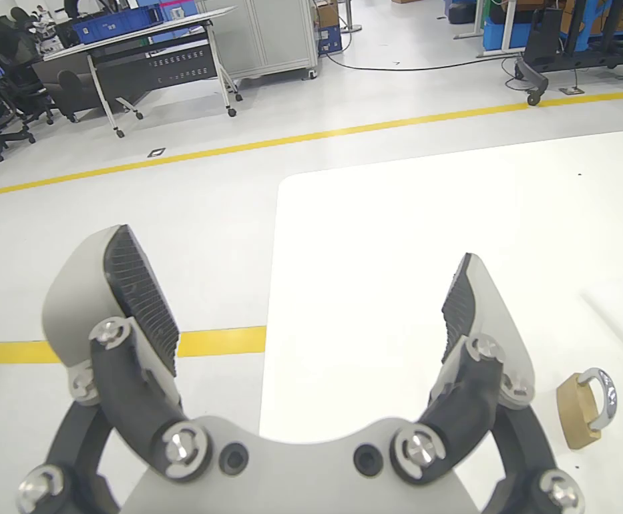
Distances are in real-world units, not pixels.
The point at column 360, row 135 and the point at column 79, row 30 sit about 6.8 feet from each other.
The distance between the lens and the point at column 79, row 30 is 6.5 feet.
Comparing the point at column 1, row 469 with the point at column 61, row 31, the object at greater depth is the point at column 61, row 31.
The actual distance between the point at column 61, row 31 and the point at column 317, row 169 is close to 7.8 feet.
The actual distance between the point at column 575, row 20 and the point at column 246, row 362 is close to 9.9 feet.
The point at column 360, row 135 is at a depth of 6.7 feet.
